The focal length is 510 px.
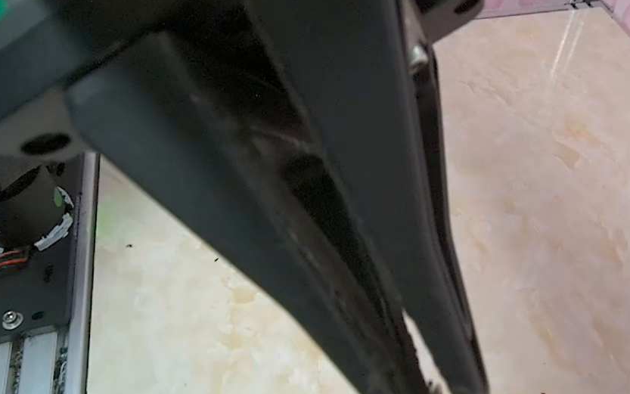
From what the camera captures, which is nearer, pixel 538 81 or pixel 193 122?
pixel 193 122

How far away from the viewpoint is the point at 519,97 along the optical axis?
599mm

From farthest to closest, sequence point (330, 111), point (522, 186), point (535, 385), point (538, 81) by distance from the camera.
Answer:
point (538, 81) > point (522, 186) > point (535, 385) > point (330, 111)

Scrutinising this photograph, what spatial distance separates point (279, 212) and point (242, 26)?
0.098ft

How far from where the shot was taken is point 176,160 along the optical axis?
0.277 ft

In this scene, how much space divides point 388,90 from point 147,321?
0.409 meters

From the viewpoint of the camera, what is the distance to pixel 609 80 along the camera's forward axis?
618 millimetres

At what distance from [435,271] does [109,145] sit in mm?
55

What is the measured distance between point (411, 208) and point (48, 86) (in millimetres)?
59

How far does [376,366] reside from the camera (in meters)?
0.089

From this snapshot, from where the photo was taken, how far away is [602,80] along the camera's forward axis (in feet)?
2.027

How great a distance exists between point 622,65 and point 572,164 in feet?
0.734

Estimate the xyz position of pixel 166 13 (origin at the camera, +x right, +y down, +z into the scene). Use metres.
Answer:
(-0.021, -0.025, 0.080)

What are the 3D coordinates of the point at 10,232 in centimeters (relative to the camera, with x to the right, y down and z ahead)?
(-23.3, 2.6, 45.9)

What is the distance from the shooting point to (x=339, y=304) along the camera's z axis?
0.088 meters

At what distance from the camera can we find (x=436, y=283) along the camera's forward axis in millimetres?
85

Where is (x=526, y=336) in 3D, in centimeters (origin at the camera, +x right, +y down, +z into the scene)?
(18.2, 11.3, 41.1)

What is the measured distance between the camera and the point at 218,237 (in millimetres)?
87

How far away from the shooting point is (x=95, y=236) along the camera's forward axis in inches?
19.68

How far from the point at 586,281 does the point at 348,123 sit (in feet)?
1.468

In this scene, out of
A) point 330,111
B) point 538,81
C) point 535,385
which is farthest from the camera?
point 538,81

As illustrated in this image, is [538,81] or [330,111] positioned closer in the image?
[330,111]

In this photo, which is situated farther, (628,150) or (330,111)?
(628,150)
